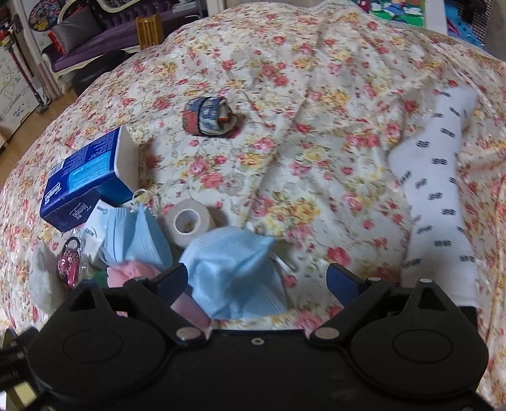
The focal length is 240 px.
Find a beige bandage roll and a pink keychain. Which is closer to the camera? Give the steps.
Beige bandage roll: pixel (188, 226), depth ≈ 22.3 cm
Pink keychain: pixel (68, 261), depth ≈ 19.3 cm
Comparison: 19.3 < 22.3
Closer to the camera: pink keychain
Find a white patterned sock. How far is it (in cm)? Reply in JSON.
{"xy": [439, 196], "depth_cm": 20.2}
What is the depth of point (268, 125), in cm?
31.1
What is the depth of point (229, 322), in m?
0.190
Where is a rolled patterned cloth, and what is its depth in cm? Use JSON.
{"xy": [206, 116], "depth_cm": 27.0}
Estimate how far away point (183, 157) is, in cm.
29.2
